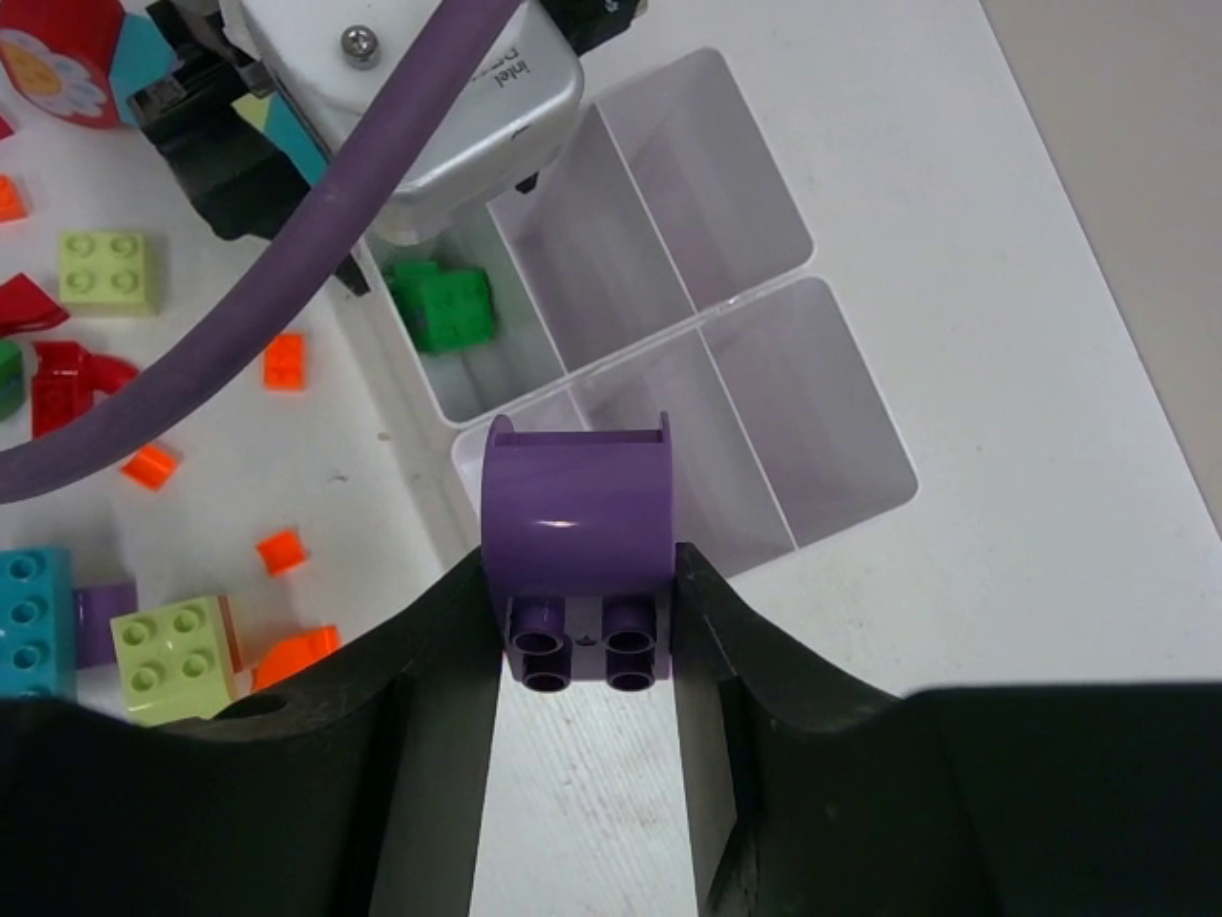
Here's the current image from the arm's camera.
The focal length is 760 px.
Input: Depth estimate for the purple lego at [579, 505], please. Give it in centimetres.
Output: 12.6
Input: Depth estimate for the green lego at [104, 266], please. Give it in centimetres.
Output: 31.6
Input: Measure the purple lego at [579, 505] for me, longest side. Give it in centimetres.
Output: 4.7
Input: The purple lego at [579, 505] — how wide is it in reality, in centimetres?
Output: 3.2
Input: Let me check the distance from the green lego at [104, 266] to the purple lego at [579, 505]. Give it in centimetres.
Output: 29.8
